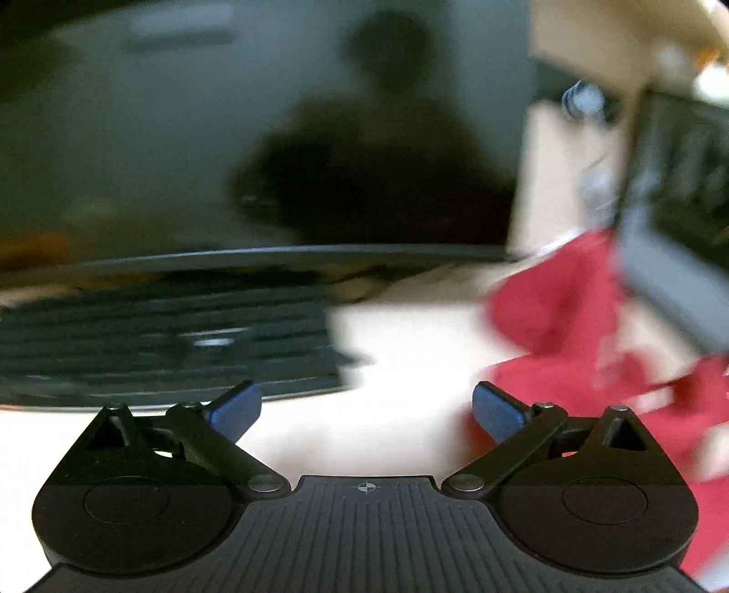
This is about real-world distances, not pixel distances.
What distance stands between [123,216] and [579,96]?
24.40 inches

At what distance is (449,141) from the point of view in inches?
9.07

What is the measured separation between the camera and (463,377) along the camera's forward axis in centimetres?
28.0

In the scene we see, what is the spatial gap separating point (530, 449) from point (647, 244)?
0.63m

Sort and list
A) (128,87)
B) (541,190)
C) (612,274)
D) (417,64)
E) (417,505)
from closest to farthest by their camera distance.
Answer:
1. (417,505)
2. (128,87)
3. (417,64)
4. (612,274)
5. (541,190)

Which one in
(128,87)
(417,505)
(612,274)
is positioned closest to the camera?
(417,505)

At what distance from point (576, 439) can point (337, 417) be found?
0.613 ft

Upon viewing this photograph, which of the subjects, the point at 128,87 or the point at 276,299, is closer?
the point at 128,87

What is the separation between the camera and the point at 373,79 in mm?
194

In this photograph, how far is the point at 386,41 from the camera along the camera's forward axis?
183 millimetres

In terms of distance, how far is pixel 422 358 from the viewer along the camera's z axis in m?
0.30

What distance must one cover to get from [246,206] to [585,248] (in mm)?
303

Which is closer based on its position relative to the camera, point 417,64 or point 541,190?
point 417,64

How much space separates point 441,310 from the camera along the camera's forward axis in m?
0.37

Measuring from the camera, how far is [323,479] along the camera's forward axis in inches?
2.42

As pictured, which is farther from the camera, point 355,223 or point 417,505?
point 355,223

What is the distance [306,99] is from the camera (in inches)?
7.40

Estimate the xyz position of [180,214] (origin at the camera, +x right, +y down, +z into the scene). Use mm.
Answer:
(-125, -50, 193)

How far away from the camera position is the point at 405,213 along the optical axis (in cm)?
24.7

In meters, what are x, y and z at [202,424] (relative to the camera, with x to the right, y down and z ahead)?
(-0.046, 0.037, 0.079)

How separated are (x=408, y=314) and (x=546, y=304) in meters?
0.14

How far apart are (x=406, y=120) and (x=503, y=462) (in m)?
0.22

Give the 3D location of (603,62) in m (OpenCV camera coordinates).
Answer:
(0.400, -0.388, 0.361)
